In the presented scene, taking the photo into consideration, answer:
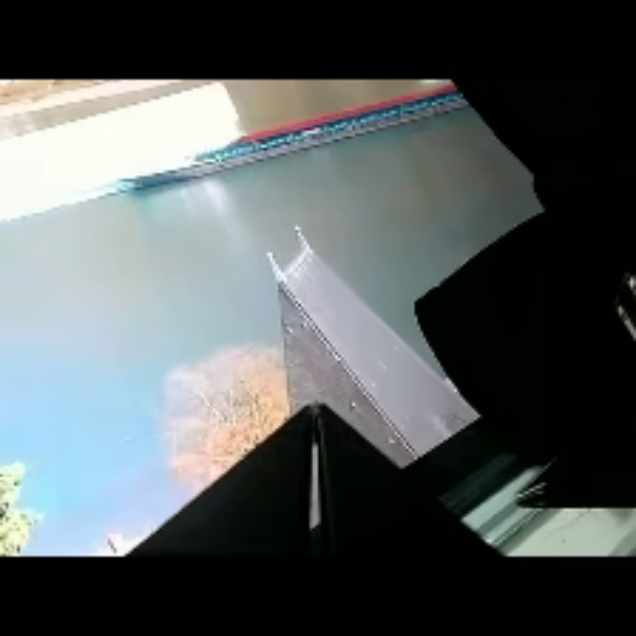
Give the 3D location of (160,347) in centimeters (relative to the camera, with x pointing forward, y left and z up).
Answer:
(47.1, 9.4, -1.3)

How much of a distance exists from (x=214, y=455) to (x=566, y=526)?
0.346m

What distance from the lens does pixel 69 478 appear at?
0.437 meters

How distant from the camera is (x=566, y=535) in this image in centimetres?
61.5

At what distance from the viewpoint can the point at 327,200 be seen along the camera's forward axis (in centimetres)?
55.9

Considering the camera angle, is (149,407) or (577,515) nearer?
(149,407)

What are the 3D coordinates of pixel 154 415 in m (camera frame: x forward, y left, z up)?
(0.457, 0.095, -0.058)

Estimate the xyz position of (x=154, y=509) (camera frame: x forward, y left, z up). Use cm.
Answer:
(45.1, 9.4, -12.0)

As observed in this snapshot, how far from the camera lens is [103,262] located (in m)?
0.469

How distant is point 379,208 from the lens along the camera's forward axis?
577 millimetres

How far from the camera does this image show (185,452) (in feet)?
1.519

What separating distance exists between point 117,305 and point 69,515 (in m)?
0.140

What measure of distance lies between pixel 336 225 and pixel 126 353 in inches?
8.01

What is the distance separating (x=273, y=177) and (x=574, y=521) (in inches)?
16.18

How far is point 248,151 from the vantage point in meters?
0.559

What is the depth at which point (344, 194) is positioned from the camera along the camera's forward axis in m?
0.567

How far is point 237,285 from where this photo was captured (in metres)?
0.502

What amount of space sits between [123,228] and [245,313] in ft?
0.346

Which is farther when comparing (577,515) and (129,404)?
(577,515)

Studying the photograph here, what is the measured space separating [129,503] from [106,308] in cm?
13.1
